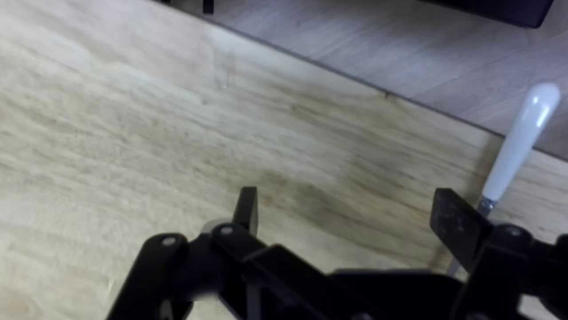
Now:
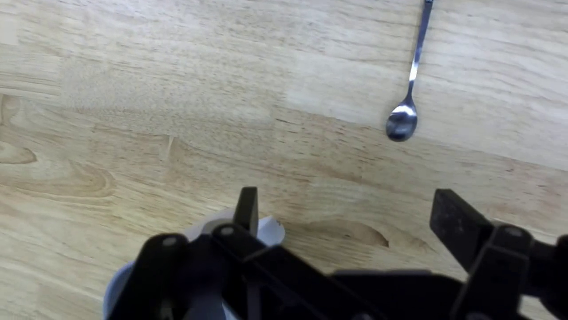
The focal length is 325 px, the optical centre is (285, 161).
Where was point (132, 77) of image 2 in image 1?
[59, 198]
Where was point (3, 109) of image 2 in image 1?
out of view
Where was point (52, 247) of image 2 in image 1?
out of view
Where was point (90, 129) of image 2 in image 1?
[6, 245]
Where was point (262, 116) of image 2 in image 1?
hidden
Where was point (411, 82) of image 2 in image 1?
hidden
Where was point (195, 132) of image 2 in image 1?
hidden
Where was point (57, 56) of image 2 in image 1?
out of view
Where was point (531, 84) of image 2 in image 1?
out of view
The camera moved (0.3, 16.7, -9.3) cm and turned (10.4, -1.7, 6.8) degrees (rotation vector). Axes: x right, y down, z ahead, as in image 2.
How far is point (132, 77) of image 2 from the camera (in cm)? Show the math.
In image 1: (59, 198)
Lens distortion: small
Corrected for the turn = (59, 198) rotated by (-10.4, 1.7, -6.8) degrees = (73, 285)
Disparity in y = 285 − 77 = 208 px
Pixels from centre = 285 − 161 = 124 px
Depth = (focal length × move down − pixels from centre × move ahead) ÷ disparity = (325 × 16.7 − 124 × (-9.3)) ÷ 208 = (5427.5 − (-1153.2)) ÷ 208 = 6580.7 ÷ 208 = 31.6 cm
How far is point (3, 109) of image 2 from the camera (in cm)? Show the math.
In image 1: out of view, so can't triangulate
Estimated depth ≈ 34.8 cm
